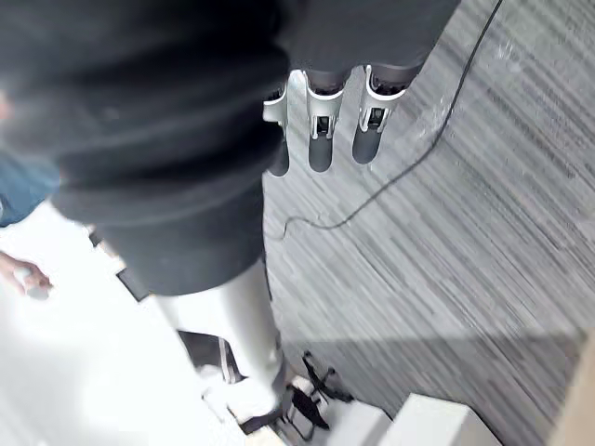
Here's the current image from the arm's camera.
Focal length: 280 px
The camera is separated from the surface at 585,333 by 0.706 metres.
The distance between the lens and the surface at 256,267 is 0.116 metres.
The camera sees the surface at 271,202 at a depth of 1.548 metres.
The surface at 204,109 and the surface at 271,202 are 1.505 metres apart.
